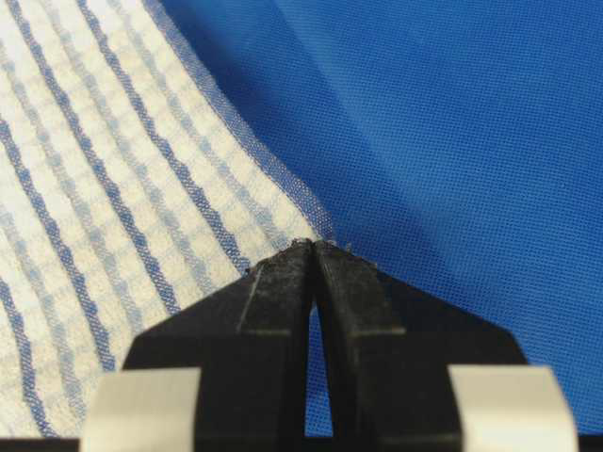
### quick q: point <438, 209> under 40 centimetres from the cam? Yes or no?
yes

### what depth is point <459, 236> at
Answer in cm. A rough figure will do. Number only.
21

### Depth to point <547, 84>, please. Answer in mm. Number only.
226

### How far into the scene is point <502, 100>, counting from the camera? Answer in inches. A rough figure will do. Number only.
9

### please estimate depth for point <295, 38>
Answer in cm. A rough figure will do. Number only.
23

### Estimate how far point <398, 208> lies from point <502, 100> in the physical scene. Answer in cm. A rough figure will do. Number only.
6

